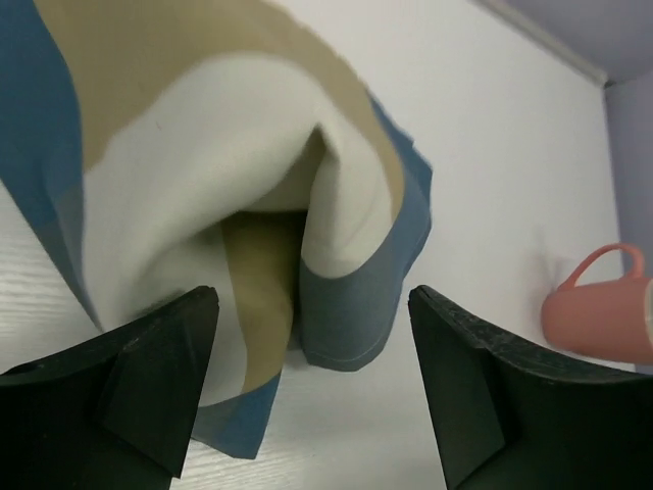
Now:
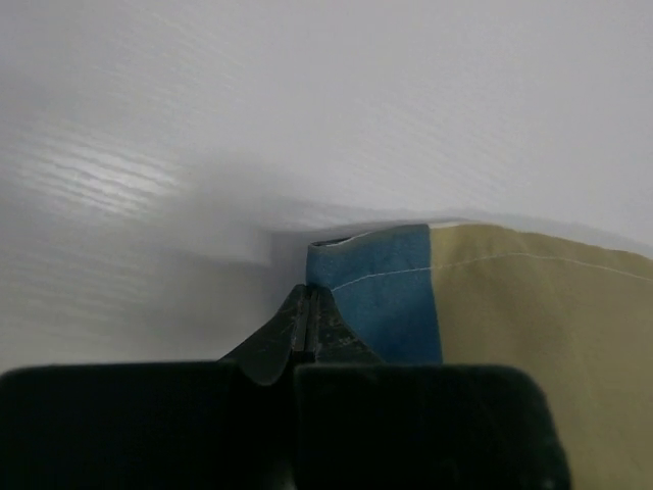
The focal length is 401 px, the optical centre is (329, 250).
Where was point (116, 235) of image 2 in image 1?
out of view
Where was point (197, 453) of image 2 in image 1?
on the gripper
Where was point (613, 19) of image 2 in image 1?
out of view
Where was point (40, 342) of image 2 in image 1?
out of view
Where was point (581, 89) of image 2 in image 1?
out of view
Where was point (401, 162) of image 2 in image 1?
out of view
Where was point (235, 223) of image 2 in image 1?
out of view
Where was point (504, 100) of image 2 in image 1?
out of view
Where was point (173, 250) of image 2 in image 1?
out of view
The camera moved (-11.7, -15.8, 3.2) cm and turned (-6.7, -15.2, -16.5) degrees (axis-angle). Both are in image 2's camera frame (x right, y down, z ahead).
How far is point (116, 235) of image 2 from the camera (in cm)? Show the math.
Same point in image 1: out of view, so can't triangulate
Depth: about 14.9 cm
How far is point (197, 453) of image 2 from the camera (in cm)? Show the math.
Same point in image 1: it moves with the camera, so can't triangulate
Depth: about 3.4 cm
